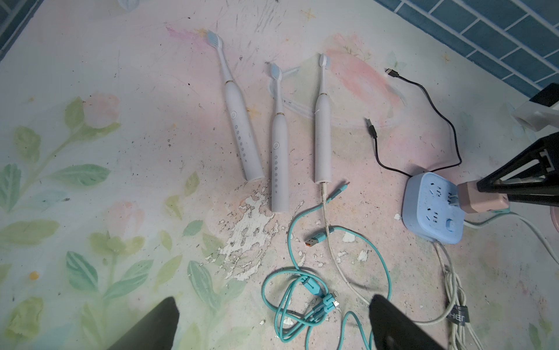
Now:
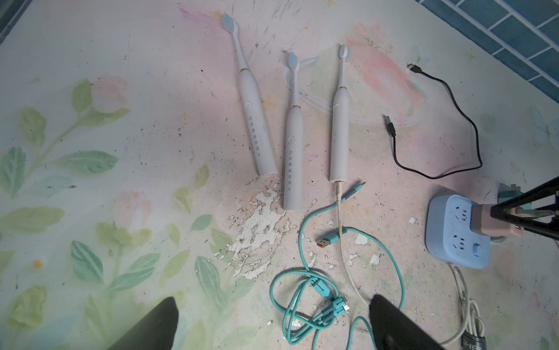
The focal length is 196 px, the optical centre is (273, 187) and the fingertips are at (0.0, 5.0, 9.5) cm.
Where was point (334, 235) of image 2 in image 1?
[321, 234]
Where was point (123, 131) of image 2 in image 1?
[115, 145]
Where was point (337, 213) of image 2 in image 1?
[324, 213]
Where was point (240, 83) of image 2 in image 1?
[226, 94]
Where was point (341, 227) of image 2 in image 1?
[327, 226]
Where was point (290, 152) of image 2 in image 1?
[276, 157]
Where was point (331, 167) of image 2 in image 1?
[315, 169]
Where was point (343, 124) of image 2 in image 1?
[325, 128]
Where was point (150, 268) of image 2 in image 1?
[144, 274]
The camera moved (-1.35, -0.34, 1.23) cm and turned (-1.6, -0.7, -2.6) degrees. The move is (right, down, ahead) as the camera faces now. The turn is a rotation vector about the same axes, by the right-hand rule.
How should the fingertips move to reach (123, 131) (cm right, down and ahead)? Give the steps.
Match in image 1: (115, 145)
Lens distortion: small
With the camera's turn undone = (115, 145) rotated by (1.6, 0.7, 2.6) degrees = (120, 133)
Disparity in x = 120 - 123 = -3 px, too small to triangulate
Depth: about 22.9 cm
Right of the camera: about -17.4 cm
Down from the camera: about -6.1 cm
From the fingertips = (right, down, depth) - fingertips = (-17.4, -6.1, 22.9) - (0.0, 5.0, 9.5) = (-17.4, -11.1, 13.4) cm
Between the fingers? no
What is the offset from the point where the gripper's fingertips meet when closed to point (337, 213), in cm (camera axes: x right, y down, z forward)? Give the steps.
Match in image 1: (324, 213)
Lens distortion: small
With the camera's turn undone = (324, 213) rotated by (1.6, 0.7, 2.6) degrees = (325, 210)
Disparity in x = 325 - 337 = -12 px
Pixels from centre = 325 - 273 = 52 px
Depth = (focal length * move right - pixels from centre * move ahead) / disparity = (196 * (-1.35) - 52 * 1.23) / (-12) = (-264.6 - 63.96) / (-12) = -328.56 / (-12) = 27.4 cm
Right of the camera: about 9.1 cm
Down from the camera: about 3.4 cm
From the fingertips = (right, down, depth) - fingertips = (9.1, 3.4, 27.4) - (0.0, 5.0, 9.5) = (9.1, -1.6, 17.9) cm
Between the fingers? no
